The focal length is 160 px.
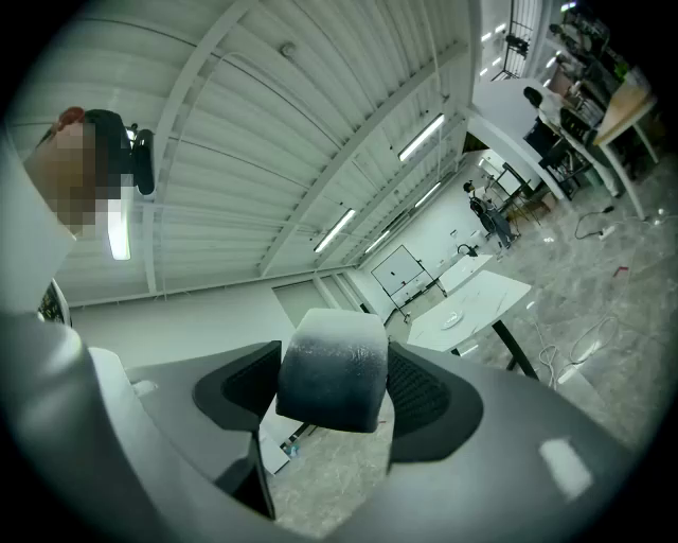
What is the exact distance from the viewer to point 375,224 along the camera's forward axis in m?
4.989

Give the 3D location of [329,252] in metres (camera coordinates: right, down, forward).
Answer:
(-0.203, -0.329, 4.442)

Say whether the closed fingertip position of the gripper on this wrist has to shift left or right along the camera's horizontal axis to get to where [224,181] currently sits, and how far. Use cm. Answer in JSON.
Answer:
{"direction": "left", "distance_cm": 122.9}

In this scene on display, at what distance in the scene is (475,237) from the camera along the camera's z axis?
4286 millimetres

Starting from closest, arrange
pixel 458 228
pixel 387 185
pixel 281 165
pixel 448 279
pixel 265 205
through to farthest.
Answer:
pixel 281 165 < pixel 265 205 < pixel 448 279 < pixel 387 185 < pixel 458 228

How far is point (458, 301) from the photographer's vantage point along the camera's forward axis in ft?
2.998

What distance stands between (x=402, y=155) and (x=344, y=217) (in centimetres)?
153.2

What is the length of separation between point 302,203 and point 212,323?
2.378 meters

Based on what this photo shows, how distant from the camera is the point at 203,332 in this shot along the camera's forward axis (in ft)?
6.077

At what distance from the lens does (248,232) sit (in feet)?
7.292

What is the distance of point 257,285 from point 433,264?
5.327m

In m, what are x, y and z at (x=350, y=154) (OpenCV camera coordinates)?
(0.174, -1.485, 1.890)

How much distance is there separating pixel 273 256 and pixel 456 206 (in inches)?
222.89

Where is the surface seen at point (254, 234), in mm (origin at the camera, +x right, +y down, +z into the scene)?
(-1311, -472, 2345)

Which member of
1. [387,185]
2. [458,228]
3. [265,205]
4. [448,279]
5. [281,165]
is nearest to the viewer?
[281,165]

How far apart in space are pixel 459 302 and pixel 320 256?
13.013 feet

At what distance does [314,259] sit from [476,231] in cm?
544.8

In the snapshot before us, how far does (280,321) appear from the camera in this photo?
292.8 centimetres

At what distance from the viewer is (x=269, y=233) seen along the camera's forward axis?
2.556 m

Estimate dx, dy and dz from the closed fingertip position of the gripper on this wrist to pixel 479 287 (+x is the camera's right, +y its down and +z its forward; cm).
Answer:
(91.3, 9.6, 70.4)

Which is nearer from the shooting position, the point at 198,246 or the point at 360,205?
the point at 198,246

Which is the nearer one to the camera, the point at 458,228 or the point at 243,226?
the point at 243,226

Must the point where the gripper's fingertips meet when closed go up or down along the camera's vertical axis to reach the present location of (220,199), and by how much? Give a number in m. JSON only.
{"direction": "up", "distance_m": 0.809}

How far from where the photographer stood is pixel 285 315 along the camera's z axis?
3.114 m

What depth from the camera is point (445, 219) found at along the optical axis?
15.232ft

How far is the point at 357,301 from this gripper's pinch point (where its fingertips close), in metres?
5.118

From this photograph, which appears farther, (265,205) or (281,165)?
(265,205)
